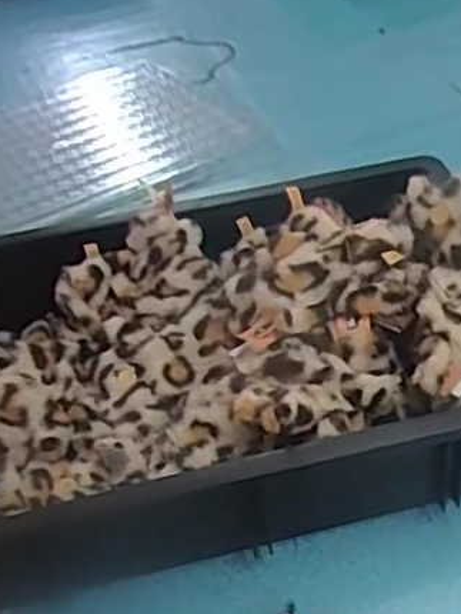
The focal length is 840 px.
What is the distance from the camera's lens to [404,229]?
1.914 ft

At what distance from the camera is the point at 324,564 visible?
0.503 metres

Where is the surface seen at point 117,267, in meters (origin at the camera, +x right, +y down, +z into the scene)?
(-0.082, -0.027, 0.640)

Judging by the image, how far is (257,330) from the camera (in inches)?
22.17

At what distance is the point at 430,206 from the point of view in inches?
23.51

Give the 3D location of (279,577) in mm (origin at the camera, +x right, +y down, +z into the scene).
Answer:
(29, 166, 498)

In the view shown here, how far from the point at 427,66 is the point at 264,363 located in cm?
66.3

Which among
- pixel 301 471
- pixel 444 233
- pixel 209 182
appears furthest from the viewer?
pixel 209 182

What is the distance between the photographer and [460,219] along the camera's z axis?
1.930 feet

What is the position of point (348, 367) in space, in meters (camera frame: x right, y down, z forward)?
(0.076, 0.039, 0.533)

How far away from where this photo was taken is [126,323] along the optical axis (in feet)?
2.020

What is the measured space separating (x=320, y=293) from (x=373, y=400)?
0.083 metres

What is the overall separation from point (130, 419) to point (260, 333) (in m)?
0.108

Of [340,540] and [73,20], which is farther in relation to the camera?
[73,20]

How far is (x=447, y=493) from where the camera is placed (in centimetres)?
51.2

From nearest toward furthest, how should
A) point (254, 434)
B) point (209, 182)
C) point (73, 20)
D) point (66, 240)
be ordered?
point (254, 434) < point (66, 240) < point (209, 182) < point (73, 20)

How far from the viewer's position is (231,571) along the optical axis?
1.666 ft

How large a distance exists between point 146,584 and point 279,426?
0.135m

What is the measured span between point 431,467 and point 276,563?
0.378 feet

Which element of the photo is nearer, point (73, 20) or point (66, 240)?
point (66, 240)

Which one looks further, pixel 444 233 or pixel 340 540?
pixel 444 233

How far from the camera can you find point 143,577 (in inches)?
19.98

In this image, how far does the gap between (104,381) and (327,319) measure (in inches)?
6.51
